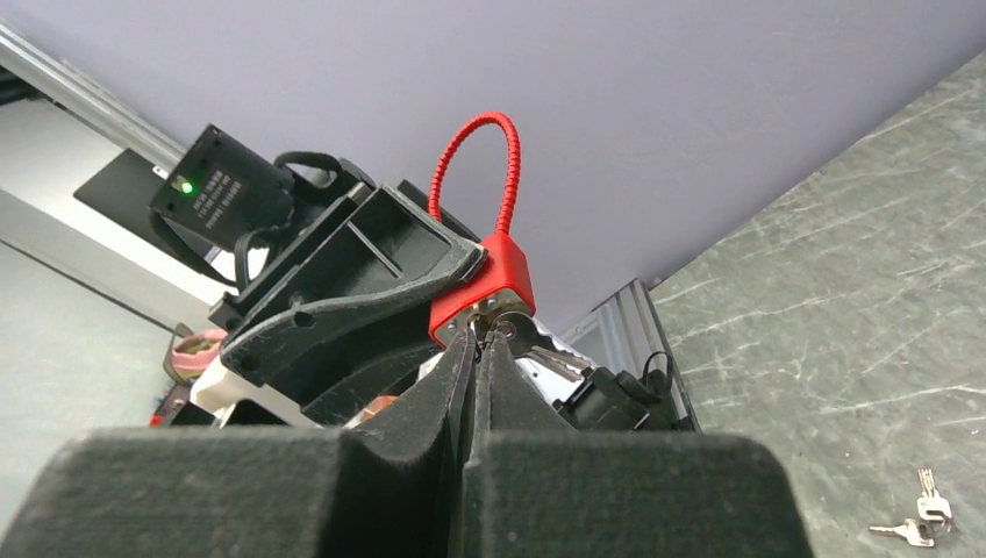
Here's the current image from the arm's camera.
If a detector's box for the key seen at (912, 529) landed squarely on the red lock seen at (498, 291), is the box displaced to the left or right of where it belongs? Left.
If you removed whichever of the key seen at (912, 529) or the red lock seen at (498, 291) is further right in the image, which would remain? The red lock.
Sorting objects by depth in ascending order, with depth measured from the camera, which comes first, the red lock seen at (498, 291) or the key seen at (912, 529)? The red lock.
